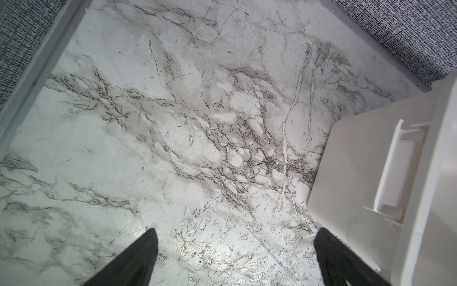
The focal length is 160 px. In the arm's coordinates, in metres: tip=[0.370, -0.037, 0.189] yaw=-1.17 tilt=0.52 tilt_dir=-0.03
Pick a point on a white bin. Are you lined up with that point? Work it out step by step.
White bin: at (346, 161)
Going straight down, the gripper lands at: (208, 178)
Offset right in the image ≈ 0.213 m
Offset up in the image ≈ 0.029 m
Image right, in the arm's axes = (cos(yaw), sin(yaw)) = (cos(-1.17), sin(-1.17)) = (0.390, -0.921)
Image up, in the arm's axes = (-sin(yaw), cos(yaw)) = (0.921, 0.390)
Move = offset right · image right + offset up · image up = 0.213 · (0.390, -0.921) + 0.029 · (0.921, 0.390) = (0.110, -0.185) m
Goal = tip + move = (0.370, -0.037) + (0.110, -0.185) = (0.480, -0.222) m
Length of the move = √(0.110² + (-0.185)²) = 0.215 m
Lined up (within 0.02 m)? 0.215 ≥ 0.02, so no
